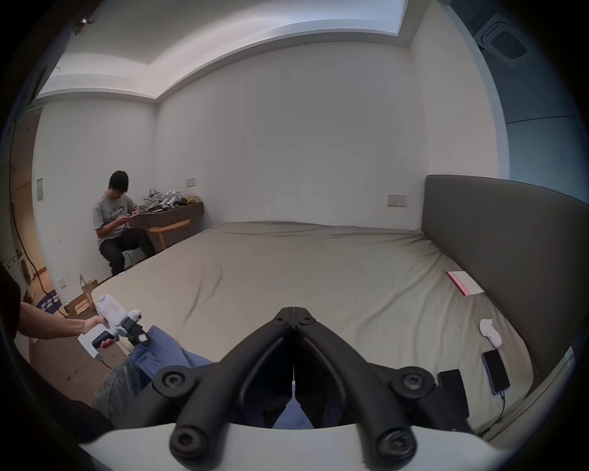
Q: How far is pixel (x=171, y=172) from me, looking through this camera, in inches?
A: 72.5 in.
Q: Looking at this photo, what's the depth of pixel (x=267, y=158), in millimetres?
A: 1485 mm.
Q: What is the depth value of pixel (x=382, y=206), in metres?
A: 1.355 m.
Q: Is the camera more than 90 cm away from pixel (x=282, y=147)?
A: Yep.
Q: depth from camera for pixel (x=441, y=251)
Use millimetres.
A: 890 mm.
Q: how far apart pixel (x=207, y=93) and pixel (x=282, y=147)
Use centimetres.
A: 123.3 cm.
